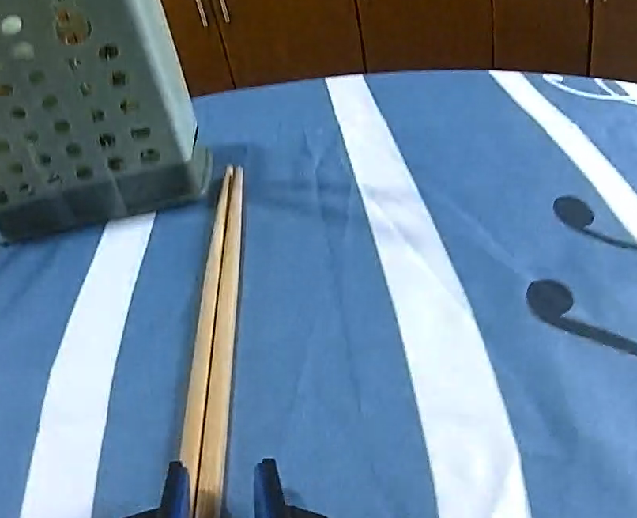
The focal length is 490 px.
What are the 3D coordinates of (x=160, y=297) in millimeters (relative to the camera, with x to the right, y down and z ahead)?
(-63, 15, 188)

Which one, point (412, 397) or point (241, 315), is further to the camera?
point (241, 315)

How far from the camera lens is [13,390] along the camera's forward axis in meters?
0.158

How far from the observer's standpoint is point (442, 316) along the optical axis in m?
0.168

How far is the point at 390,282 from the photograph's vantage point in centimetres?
18.3

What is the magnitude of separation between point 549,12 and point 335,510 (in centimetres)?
159.5

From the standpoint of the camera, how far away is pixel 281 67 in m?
1.295

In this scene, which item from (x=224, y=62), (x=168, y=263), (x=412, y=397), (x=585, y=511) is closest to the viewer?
(x=585, y=511)

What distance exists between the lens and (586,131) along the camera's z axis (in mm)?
276

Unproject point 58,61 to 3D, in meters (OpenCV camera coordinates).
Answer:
(-0.105, -0.092, 0.177)

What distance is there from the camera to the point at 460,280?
18.1cm

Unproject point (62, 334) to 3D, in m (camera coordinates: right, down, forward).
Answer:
(-0.105, 0.029, 0.178)

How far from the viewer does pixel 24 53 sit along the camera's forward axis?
17.0cm

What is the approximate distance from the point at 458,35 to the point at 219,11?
67.1 cm

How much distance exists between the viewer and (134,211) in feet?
0.777

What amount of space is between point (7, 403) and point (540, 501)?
0.189 meters

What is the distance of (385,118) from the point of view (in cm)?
29.1

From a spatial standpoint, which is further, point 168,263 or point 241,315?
point 168,263

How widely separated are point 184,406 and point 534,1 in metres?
1.552

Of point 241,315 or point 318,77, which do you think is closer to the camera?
point 241,315

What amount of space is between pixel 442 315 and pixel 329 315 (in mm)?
40

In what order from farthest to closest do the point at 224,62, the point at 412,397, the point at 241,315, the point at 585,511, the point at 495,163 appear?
the point at 224,62 → the point at 495,163 → the point at 241,315 → the point at 412,397 → the point at 585,511

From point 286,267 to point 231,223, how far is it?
0.119ft
